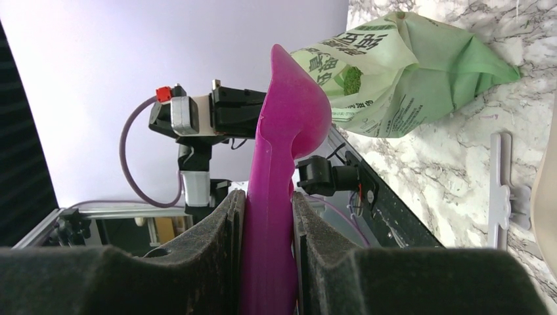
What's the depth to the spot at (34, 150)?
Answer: It's 266.0 cm away.
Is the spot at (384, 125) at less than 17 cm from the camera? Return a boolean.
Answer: false
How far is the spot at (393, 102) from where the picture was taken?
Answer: Roughly 30.9 cm.
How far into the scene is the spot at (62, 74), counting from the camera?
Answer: 80.5 cm or so.
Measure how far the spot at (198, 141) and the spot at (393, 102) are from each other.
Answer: Around 32.0 cm, point to point.
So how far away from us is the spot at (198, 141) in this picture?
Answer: Maybe 48.7 cm.
